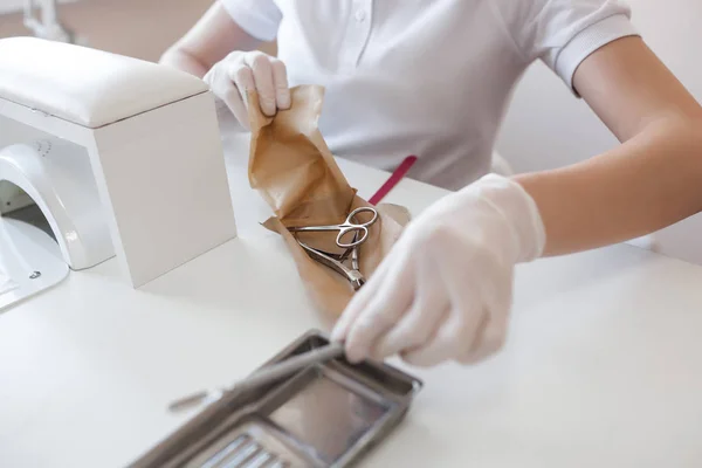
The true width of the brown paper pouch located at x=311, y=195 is 8 centimeters.
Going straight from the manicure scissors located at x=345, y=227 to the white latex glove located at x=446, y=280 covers 18 centimeters.
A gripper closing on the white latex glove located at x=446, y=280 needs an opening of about 10 centimeters.
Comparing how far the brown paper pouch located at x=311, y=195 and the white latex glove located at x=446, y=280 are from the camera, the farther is the brown paper pouch.
